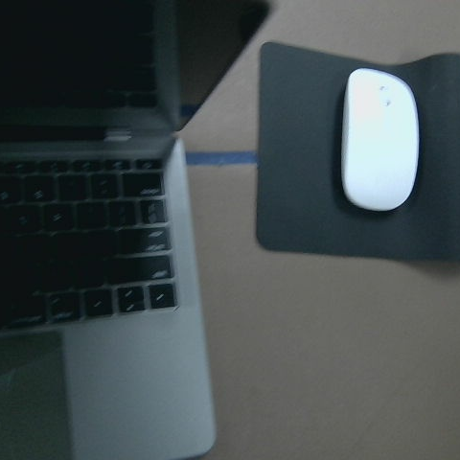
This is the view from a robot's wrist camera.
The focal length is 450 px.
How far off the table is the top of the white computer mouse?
roughly 1 inch
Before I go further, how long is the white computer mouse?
roughly 4 inches
